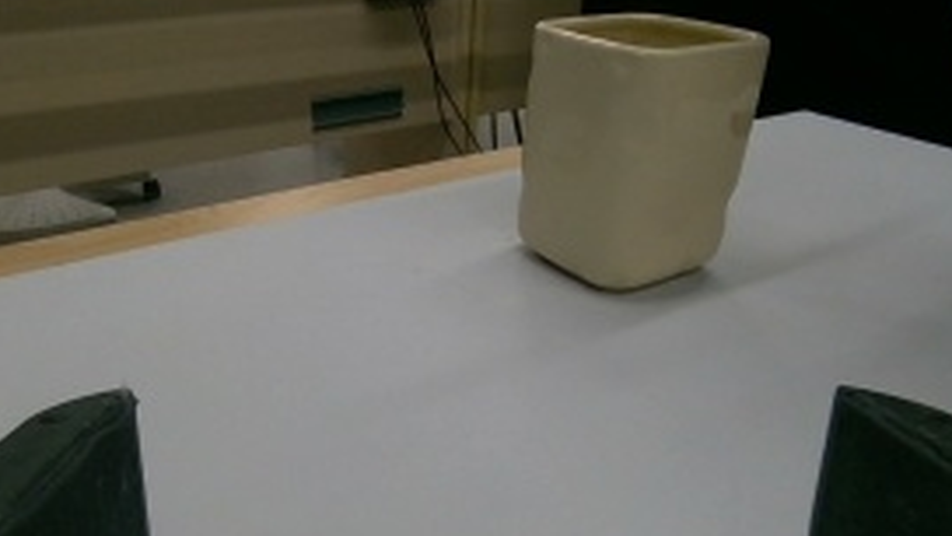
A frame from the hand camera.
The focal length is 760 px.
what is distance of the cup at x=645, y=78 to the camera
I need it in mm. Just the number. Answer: 295
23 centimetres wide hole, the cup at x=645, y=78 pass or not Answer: yes
